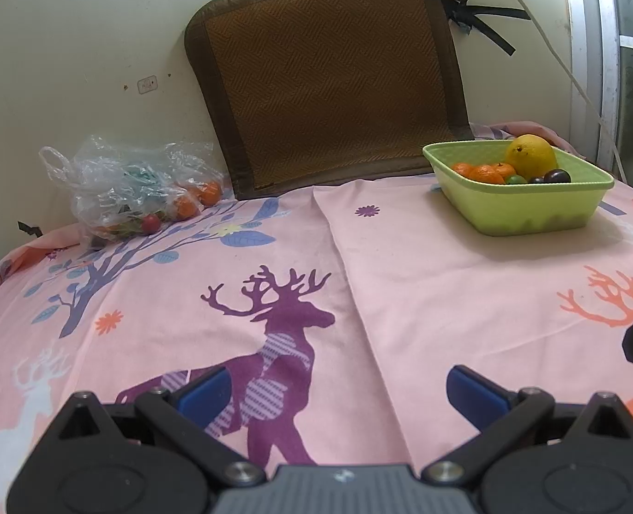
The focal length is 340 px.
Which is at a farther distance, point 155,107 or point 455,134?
point 455,134

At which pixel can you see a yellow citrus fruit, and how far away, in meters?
[532,157], 0.310 meters

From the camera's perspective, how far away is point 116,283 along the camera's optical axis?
1.056ft

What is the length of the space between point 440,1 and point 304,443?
575mm

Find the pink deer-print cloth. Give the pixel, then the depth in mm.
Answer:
[382,272], 251 mm

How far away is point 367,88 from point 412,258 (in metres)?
0.312

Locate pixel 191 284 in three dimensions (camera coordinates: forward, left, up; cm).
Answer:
(29.2, 11.2, -2.3)

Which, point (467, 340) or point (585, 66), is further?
point (585, 66)

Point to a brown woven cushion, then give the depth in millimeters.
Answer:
(331, 78), 446 millimeters

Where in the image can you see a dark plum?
(557,176)

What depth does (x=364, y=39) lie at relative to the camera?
16.49 inches

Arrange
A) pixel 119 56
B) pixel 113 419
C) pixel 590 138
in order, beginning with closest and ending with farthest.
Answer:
pixel 113 419
pixel 119 56
pixel 590 138

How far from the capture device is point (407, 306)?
21.4cm

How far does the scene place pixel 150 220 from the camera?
436 millimetres

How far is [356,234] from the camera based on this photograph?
312 mm

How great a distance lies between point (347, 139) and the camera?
19.31 inches

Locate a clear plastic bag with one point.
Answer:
(128,189)

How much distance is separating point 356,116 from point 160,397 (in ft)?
1.544

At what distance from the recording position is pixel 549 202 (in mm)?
234

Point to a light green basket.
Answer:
(539, 207)

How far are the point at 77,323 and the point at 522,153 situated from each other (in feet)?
1.620

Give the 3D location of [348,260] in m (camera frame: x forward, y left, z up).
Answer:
(0.268, -0.025, -0.003)

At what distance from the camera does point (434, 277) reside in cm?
23.4
